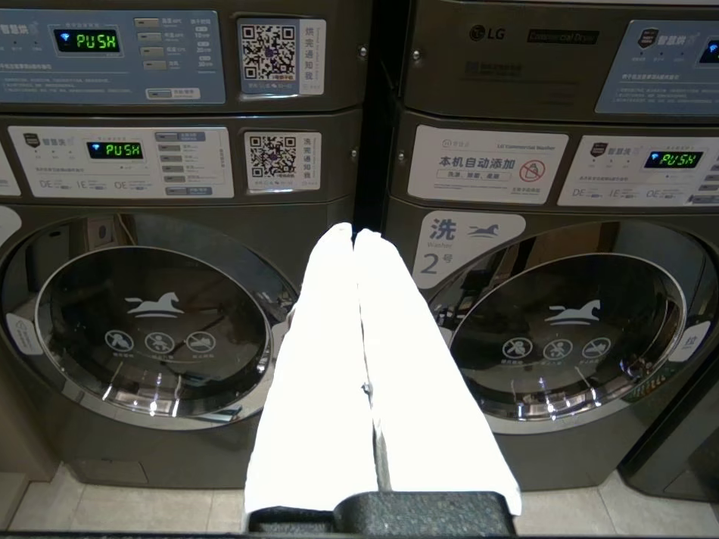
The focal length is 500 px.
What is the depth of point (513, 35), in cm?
55.4
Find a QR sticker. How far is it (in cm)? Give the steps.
Location: (268, 40)
Edge pixels: (242, 52), (296, 52)
Apparent size = 296 - 242 = 54 px
Physical size ≈ 6.1 cm
Distance from the camera = focal length · physical size / apparent size = 500 · 6.1 / 54 = 56.5 cm
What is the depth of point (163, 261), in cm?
79.6
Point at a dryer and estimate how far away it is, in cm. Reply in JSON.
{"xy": [588, 163], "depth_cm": 65.5}
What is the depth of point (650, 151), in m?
0.642
